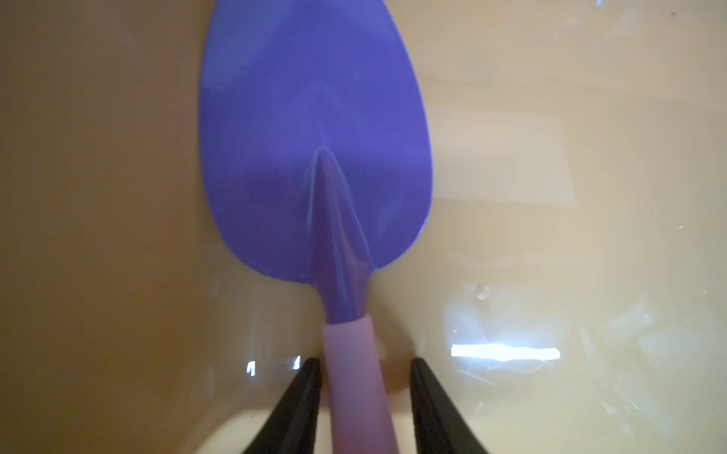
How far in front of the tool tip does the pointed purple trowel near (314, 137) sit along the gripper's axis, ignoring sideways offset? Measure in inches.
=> ~1.0 in
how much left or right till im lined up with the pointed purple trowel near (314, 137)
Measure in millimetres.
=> 16 mm to the left
